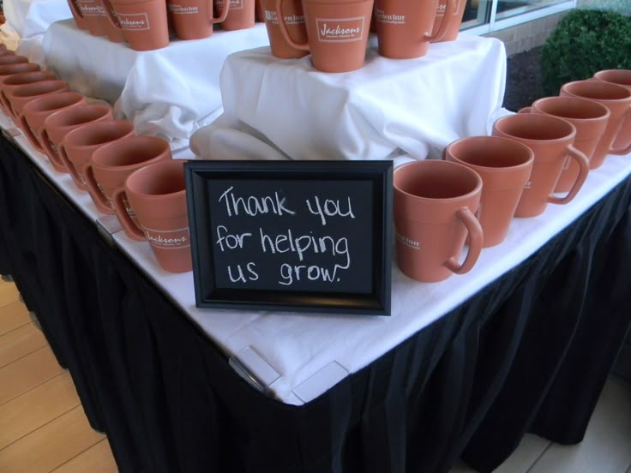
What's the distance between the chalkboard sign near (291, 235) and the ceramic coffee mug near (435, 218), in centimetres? 13.5
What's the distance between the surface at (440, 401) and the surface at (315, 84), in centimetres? 38.2
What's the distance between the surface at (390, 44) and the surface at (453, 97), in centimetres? 10.4
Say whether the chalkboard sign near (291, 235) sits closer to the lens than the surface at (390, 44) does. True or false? true
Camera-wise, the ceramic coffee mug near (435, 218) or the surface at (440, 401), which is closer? ceramic coffee mug near (435, 218)
